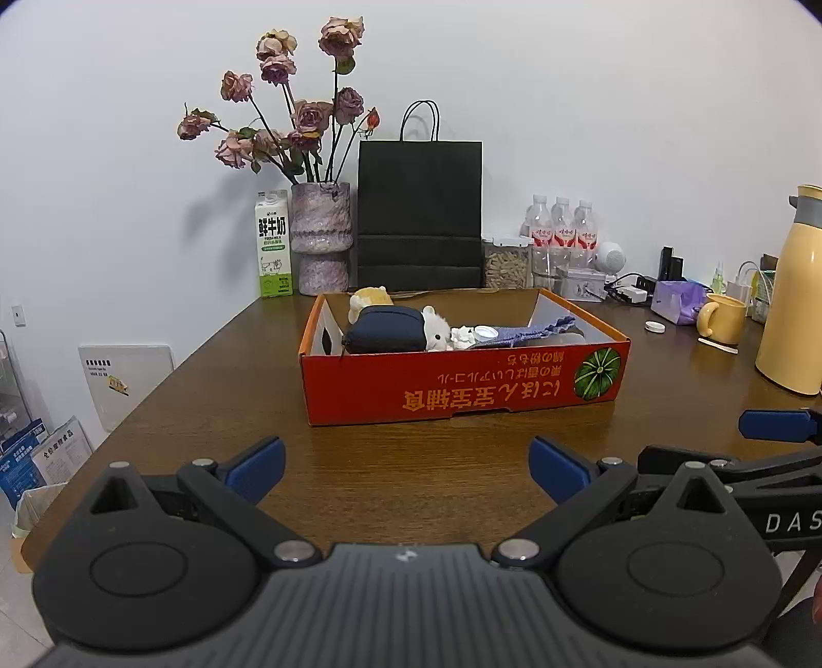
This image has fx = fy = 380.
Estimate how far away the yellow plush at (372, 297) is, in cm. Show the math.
Actual span ≈ 5.3 cm
Endpoints: (349, 309), (386, 291)
Span in the image = √((386 - 349)² + (309 - 291)²) = 41 px
Distance = focal length · actual span / span in the image = 380 · 5.3 / 41 = 49.1 cm
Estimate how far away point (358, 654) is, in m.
0.04
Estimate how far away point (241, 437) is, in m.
0.33
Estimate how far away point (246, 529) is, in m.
0.06
